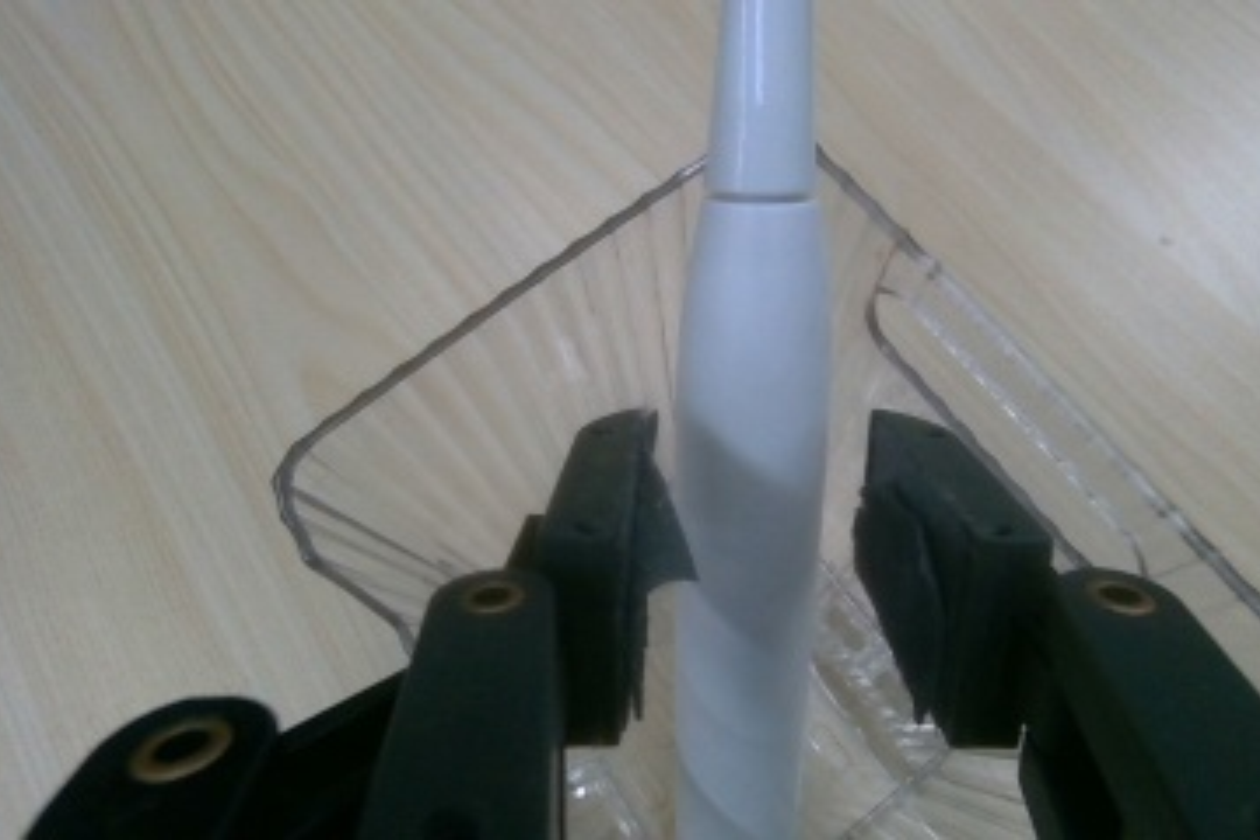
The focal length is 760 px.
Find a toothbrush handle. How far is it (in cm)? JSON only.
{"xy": [754, 404], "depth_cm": 8.6}
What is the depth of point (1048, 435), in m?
0.22
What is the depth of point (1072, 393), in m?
0.22
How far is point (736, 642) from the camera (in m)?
0.10
